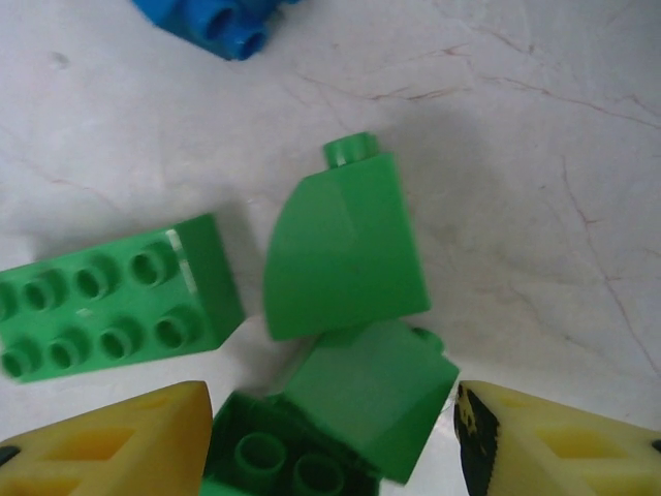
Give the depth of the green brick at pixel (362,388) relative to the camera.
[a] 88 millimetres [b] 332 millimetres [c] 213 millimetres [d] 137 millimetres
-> a
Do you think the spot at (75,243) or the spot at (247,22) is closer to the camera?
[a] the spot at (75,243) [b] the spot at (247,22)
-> b
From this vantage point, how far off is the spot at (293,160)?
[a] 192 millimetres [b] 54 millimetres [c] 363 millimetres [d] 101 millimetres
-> d
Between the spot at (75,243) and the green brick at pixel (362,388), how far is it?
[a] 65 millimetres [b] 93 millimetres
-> b
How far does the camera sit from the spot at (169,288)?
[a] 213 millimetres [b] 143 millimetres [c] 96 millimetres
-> c
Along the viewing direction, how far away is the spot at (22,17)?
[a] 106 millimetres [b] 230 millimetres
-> a
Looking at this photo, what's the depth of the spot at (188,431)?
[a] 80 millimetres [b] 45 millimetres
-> a
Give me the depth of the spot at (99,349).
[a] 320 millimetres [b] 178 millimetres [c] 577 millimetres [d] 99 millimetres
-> d
